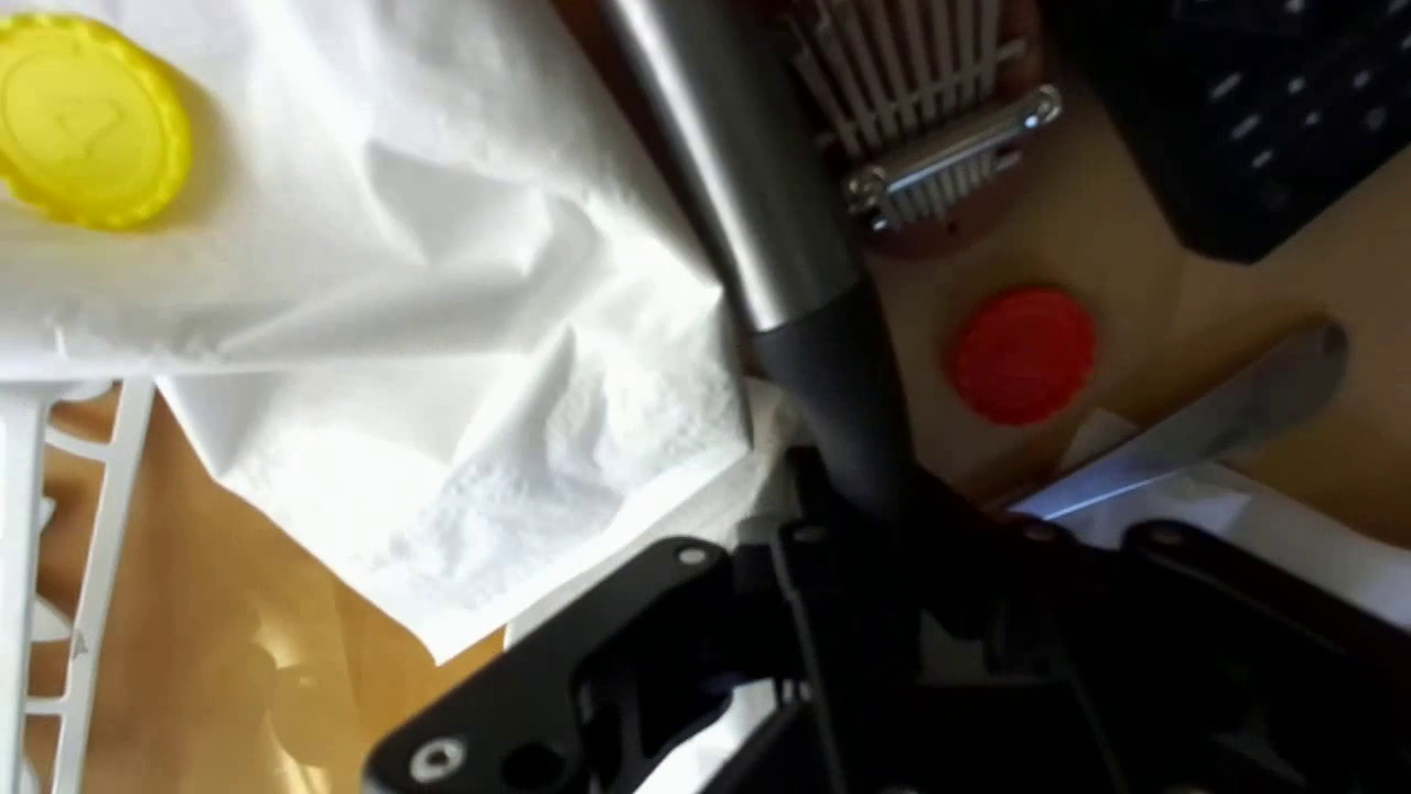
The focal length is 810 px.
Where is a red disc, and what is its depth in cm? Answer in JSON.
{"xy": [1021, 353], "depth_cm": 17.9}
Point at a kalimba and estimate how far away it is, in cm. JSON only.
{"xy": [926, 132], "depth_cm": 14.3}
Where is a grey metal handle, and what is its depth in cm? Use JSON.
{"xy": [739, 165], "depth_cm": 10.9}
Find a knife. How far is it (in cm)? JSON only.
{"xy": [1213, 419], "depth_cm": 19.2}
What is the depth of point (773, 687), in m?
0.126
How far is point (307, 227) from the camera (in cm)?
13.1
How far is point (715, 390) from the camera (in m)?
0.133
